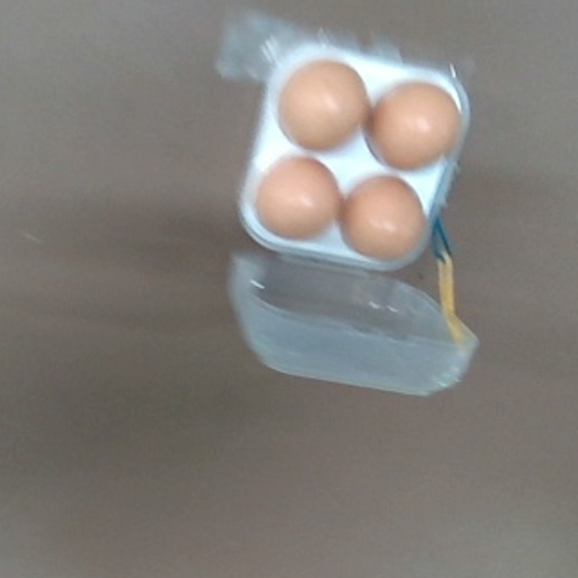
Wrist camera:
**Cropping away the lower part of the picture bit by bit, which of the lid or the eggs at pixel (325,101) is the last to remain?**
the eggs

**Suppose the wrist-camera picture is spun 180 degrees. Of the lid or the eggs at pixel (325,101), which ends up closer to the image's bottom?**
the eggs

